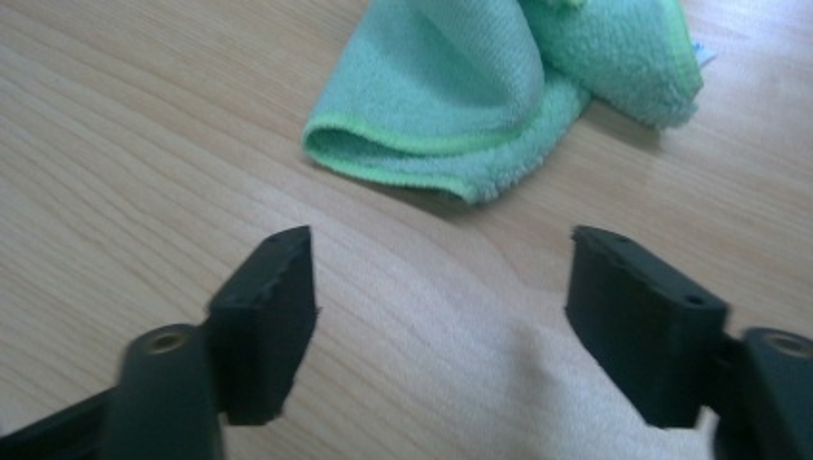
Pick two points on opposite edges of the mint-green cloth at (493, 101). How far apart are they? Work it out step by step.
Physical size ~ 13.7 cm
Endpoints: (319, 101), (691, 101)
Apparent size = 691 - 319 = 372 px
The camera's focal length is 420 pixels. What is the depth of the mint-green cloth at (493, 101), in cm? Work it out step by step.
Distance from the camera = focal length * physical size / apparent size = 420 * 13.7 / 372 = 15.5 cm
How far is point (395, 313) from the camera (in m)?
0.14
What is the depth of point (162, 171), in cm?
17.0
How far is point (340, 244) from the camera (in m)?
0.15
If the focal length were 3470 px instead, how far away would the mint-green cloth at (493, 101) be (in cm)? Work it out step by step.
Distance from the camera = focal length * physical size / apparent size = 3470 * 13.7 / 372 = 127.8 cm
